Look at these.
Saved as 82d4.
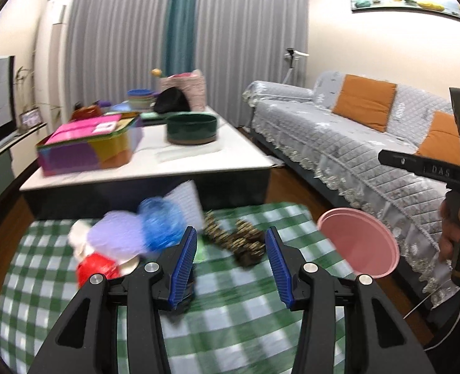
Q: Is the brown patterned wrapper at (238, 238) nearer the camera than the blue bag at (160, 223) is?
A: No.
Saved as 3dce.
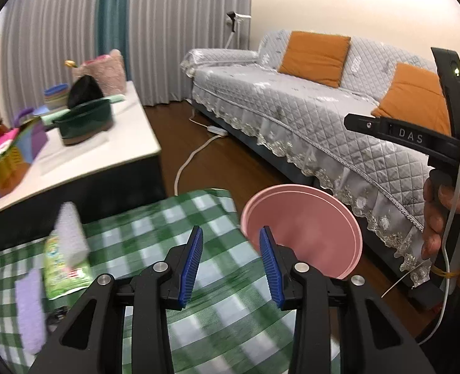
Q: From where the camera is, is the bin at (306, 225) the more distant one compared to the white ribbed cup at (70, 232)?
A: Yes.
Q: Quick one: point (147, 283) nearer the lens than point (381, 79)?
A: Yes.
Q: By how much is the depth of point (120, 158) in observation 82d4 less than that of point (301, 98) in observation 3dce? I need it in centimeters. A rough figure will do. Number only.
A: 28
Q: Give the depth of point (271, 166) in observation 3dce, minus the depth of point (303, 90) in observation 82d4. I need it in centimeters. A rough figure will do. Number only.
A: -71
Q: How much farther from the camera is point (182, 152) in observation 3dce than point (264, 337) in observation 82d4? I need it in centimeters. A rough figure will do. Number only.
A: 90
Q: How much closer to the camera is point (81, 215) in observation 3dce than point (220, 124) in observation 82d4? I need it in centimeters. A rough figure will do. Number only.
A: 42
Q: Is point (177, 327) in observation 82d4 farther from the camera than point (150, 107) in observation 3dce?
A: No.
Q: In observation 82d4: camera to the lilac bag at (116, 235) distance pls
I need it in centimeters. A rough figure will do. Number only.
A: 26
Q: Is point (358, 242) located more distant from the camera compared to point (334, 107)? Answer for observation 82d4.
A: No.
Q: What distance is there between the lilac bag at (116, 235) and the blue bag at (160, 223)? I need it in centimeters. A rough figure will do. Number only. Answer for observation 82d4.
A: 9
